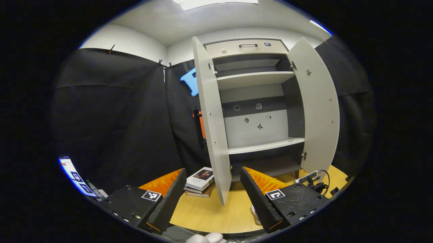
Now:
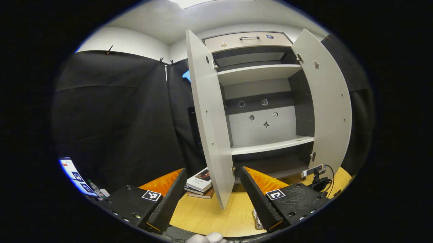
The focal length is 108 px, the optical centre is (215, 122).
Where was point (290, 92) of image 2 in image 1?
[283, 97]
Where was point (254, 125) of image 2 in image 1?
[248, 127]
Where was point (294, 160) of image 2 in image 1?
[287, 159]
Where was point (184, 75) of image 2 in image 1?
[182, 78]
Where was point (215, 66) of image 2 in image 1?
[215, 72]
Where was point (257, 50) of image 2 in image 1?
[255, 57]
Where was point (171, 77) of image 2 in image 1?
[169, 79]
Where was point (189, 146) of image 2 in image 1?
[186, 148]
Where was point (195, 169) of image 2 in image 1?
[191, 170]
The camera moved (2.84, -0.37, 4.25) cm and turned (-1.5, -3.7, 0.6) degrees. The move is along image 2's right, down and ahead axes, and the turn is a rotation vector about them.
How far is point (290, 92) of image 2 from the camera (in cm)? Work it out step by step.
Match in image 1: (283, 97)
Lens distortion: too large to triangulate
Estimated depth ≈ 59.3 cm
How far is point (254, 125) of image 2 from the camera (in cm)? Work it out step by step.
Match in image 1: (248, 127)
Lens distortion: small
Corrected for the turn = (248, 127) rotated by (1.5, 3.7, -0.6) degrees = (256, 124)
Shift in x = 256 - 254 = 2 px, too small to triangulate
Estimated depth ≈ 68.5 cm
